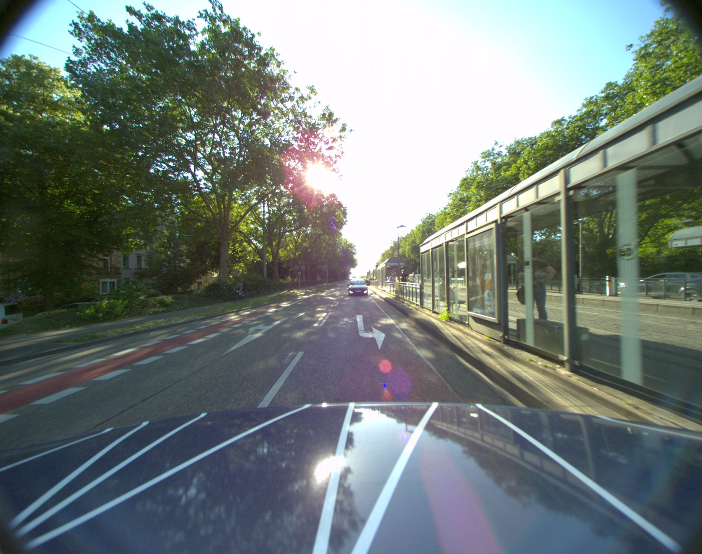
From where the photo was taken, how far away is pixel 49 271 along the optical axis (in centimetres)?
1673

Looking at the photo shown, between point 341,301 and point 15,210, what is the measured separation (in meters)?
19.0

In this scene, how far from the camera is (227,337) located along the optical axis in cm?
755

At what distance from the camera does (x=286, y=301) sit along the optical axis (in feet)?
63.9

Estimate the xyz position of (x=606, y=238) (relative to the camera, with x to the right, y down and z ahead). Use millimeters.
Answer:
(28886, -4684, 27993)

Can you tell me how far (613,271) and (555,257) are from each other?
22.2 feet

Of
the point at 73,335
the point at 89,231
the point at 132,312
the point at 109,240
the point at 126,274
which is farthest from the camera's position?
the point at 126,274

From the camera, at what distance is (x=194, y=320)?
1057 cm

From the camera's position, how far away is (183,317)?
11743mm

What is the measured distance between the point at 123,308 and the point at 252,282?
1192 cm

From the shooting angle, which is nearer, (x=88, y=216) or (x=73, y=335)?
(x=73, y=335)

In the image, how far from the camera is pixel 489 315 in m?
4.80

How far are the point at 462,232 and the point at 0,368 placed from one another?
10.6 meters

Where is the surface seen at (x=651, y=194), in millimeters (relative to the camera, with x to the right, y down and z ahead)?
(4187, -1196, 3448)

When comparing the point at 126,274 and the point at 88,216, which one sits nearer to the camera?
the point at 88,216

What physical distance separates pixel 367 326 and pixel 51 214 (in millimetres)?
19703

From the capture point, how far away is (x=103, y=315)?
9989 mm

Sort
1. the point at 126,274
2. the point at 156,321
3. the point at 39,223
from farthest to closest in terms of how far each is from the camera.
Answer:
the point at 126,274 > the point at 39,223 > the point at 156,321

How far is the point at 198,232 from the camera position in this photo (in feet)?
88.1

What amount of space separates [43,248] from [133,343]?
16.5m

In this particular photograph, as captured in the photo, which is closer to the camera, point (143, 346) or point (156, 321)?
point (143, 346)

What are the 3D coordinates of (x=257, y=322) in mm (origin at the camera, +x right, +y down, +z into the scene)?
(-3893, 1767, 10142)

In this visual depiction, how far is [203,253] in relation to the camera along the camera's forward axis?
122 feet
